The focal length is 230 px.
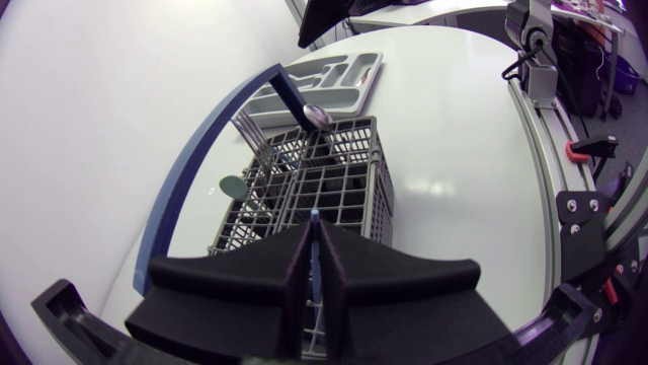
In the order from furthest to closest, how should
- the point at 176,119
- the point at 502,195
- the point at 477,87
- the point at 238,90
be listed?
the point at 176,119
the point at 477,87
the point at 502,195
the point at 238,90

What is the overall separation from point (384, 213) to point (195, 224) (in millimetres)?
405

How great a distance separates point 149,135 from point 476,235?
2.699ft

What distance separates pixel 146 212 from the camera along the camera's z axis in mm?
574

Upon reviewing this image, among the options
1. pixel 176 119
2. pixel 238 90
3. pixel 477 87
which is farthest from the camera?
pixel 176 119

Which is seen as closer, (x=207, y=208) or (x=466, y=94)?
(x=466, y=94)

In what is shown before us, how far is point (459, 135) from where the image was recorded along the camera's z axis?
306mm

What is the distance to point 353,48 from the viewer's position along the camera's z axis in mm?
755

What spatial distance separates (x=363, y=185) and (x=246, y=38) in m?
0.980

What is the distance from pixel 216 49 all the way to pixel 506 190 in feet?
3.209

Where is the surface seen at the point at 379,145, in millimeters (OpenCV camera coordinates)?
(65, -20, 224)

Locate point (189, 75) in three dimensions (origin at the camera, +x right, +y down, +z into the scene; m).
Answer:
(-0.448, -0.323, 0.695)

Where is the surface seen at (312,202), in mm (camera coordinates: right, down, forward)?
(-2, 31, 193)

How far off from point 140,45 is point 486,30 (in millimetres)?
2487

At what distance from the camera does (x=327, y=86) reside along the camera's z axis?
0.537 meters

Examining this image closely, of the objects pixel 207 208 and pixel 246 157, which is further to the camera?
pixel 246 157

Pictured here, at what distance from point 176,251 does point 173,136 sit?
16.56 inches

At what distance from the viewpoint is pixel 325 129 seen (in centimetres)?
23.7

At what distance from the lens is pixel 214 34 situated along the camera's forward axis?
75.5 cm

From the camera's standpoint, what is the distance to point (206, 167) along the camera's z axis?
0.597 metres

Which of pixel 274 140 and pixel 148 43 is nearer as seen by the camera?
pixel 274 140

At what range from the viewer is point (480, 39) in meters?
0.470

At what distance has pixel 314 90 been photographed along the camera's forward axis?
509 millimetres
